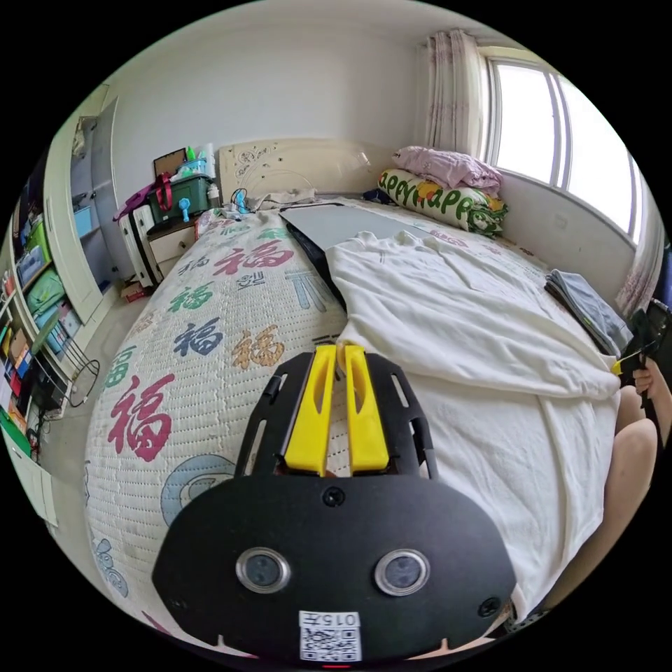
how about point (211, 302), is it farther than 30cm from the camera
Yes.
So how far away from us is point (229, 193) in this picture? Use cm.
Approx. 186.3cm.
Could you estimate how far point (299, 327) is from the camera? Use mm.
Approx. 389mm.
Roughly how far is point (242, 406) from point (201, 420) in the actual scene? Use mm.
Approx. 72mm.
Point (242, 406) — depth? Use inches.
Approx. 10.6in.
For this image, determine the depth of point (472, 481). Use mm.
Approx. 175mm.
